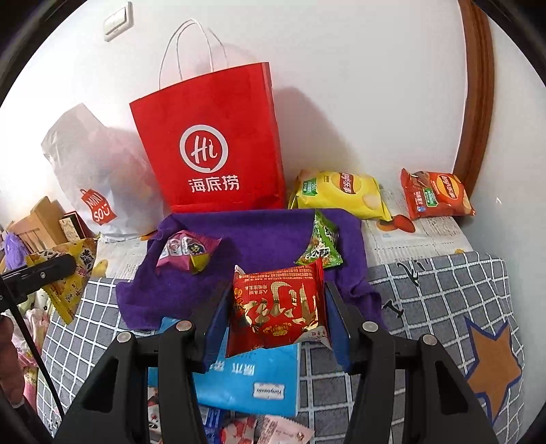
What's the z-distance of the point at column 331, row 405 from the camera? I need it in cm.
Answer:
16.2 cm
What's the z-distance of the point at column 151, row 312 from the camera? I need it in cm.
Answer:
22.6 cm
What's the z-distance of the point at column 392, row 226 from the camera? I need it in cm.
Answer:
35.0 cm
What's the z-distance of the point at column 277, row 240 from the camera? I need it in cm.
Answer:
34.3 cm
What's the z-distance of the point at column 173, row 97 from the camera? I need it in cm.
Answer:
23.2 cm
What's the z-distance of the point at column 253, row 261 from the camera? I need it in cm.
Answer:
31.9 cm
